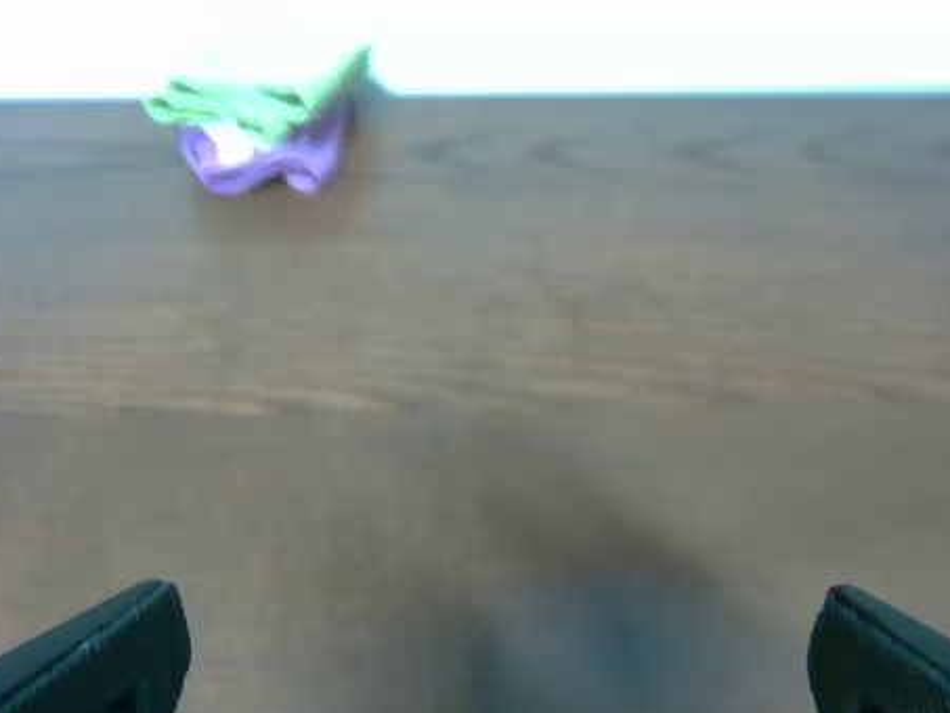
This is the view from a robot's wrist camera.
Seen from the wrist camera, the purple cloth at [305, 158] is offset from the fingertips by 5.0 inches left.
With respect to the gripper tips, the lateral displacement of the lime-green cloth at [271, 107] is 5.7 inches left.
To line up on the lime-green cloth at [271, 107], the camera view shows the gripper should go up.
The gripper's remaining advance to be level with the purple cloth at [305, 158] is 16.0 inches.
